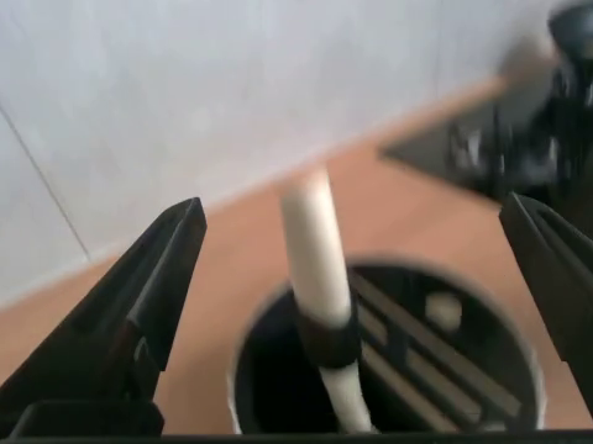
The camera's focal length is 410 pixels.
The spot at pixel (84,38) vs the holder at (426,358): how much deeper into the scene is the first? Something like 30.9 cm.
Can you tell how far the spot at pixel (366,123) is from the camera? Around 87.8 cm.
does the spot at pixel (521,146) sit further than 140 cm away from the lens
Yes or no? no
If I'm looking through this camera, how far away is the spot at pixel (366,64)? I'd estimate 80.7 cm.
Straight-line distance, the holder at (426,358) to the spot at pixel (521,146)? Estimated: 59.3 cm.
I want to know how far the spot at pixel (366,64) is from the spot at pixel (232,216). I'd say 42.1 cm.
